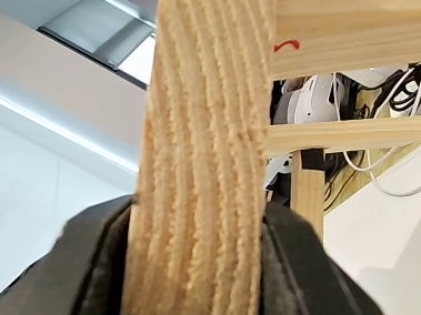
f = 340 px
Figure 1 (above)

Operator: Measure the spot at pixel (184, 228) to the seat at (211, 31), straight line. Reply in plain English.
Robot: Somewhere around 4.8 centimeters.
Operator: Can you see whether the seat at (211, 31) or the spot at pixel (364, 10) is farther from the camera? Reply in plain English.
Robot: The farther one is the spot at pixel (364, 10).
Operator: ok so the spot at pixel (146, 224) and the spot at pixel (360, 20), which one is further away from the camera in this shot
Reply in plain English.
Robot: The spot at pixel (360, 20) is farther.
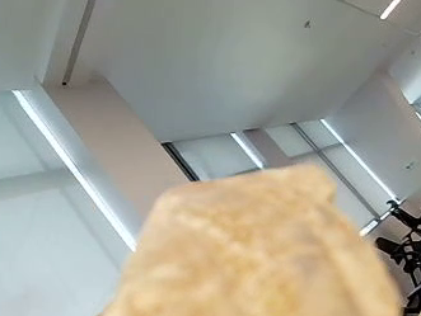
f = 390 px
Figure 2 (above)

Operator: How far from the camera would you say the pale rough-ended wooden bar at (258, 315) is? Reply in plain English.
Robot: It's 6.3 centimeters away.
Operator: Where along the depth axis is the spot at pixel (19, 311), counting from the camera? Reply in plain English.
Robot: Somewhere near 155.0 centimeters.
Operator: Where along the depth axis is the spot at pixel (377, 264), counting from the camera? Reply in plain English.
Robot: Estimated at 7.3 centimeters.
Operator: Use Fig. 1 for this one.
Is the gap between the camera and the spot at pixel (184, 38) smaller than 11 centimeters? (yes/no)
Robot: yes
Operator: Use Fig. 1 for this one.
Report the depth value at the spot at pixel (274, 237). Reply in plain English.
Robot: I'd say 6.7 centimeters.
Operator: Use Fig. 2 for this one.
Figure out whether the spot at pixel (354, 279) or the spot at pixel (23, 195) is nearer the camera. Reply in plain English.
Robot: The spot at pixel (354, 279), I think.
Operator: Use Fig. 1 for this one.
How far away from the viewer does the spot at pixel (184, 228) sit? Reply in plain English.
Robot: The spot at pixel (184, 228) sits about 6.9 centimeters away.
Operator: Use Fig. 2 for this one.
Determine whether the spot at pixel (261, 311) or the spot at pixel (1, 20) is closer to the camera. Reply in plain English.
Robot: The spot at pixel (261, 311) is nearer.
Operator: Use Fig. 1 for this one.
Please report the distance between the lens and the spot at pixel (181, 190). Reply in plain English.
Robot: I'd estimate 7.1 centimeters.
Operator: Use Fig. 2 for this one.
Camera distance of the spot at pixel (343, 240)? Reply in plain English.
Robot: Approximately 7.7 centimeters.
